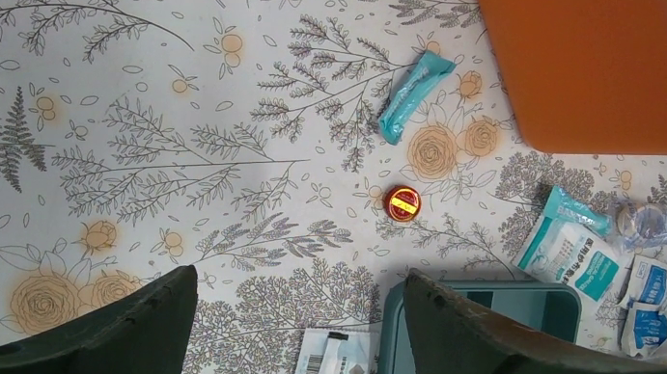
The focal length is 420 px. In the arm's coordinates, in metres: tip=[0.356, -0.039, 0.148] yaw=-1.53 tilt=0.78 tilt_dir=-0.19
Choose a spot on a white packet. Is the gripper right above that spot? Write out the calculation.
White packet: at (649, 290)
Spot straight below the gripper: (255, 226)
Error right in the picture: about 0.339 m
Error up in the picture: about -0.065 m
Picture right, in the arm's axes = (cos(yaw), sin(yaw)) = (cos(-1.53), sin(-1.53)) = (0.041, -0.999)
Picture up, in the arm's axes = (-sin(yaw), cos(yaw)) = (0.999, 0.041)
Move = error right * picture right + error up * picture up = 0.339 * (0.041, -0.999) + (-0.065) * (0.999, 0.041) = (-0.051, -0.341) m
Target = tip + move = (0.356, -0.039) + (-0.051, -0.341) = (0.305, -0.380) m
Distance to move = sqrt((-0.051)^2 + (-0.341)^2) = 0.345 m
Lined up (within 0.02 m)? 0.345 >= 0.02, so no
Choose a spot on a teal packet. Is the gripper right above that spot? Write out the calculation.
Teal packet: at (432, 66)
Spot straight below the gripper: (255, 226)
Error right in the picture: about 0.123 m
Error up in the picture: about 0.109 m
Picture right, in the arm's axes = (cos(yaw), sin(yaw)) = (cos(-1.53), sin(-1.53)) = (0.041, -0.999)
Picture up, in the arm's axes = (-sin(yaw), cos(yaw)) = (0.999, 0.041)
Move = error right * picture right + error up * picture up = 0.123 * (0.041, -0.999) + 0.109 * (0.999, 0.041) = (0.114, -0.118) m
Target = tip + move = (0.356, -0.039) + (0.114, -0.118) = (0.470, -0.157) m
Distance to move = sqrt(0.114^2 + (-0.118)^2) = 0.164 m
Lined up (within 0.02 m)? 0.164 >= 0.02, so no
